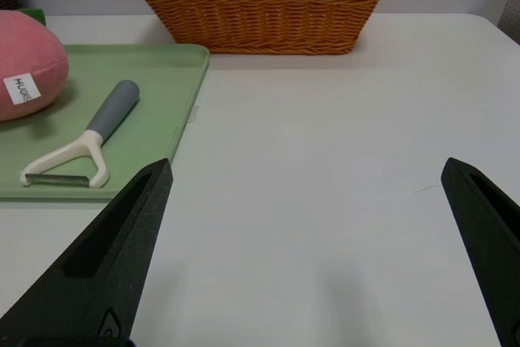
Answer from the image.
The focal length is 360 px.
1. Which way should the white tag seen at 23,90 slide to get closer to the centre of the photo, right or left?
right
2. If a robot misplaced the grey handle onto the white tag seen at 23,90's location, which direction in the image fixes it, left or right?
right
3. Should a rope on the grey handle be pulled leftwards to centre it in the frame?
no
